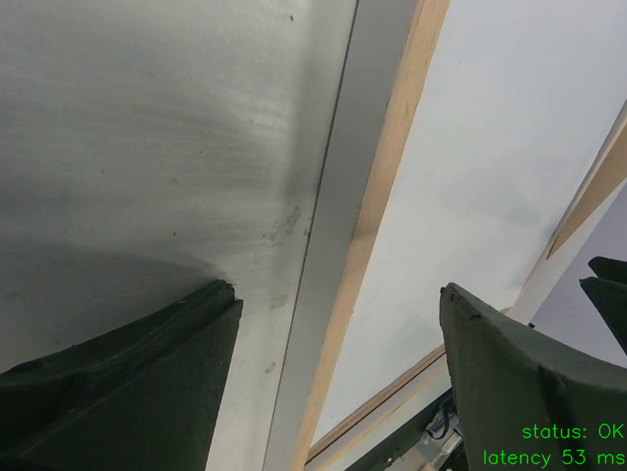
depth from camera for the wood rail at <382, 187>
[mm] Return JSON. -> {"result_mm": 144}
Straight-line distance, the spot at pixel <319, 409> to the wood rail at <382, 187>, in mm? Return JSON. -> {"result_mm": 132}
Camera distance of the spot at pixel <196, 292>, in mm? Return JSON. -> {"result_mm": 134}
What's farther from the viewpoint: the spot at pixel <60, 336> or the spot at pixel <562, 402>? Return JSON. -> {"result": "spot at pixel <60, 336>"}
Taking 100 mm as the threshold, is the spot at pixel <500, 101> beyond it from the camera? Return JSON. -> {"result": true}
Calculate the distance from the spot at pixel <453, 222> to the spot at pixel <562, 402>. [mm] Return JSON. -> {"result_mm": 212}
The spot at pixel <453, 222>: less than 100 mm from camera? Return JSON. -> {"result": false}
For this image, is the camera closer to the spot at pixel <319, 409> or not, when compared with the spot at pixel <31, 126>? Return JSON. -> {"result": false}
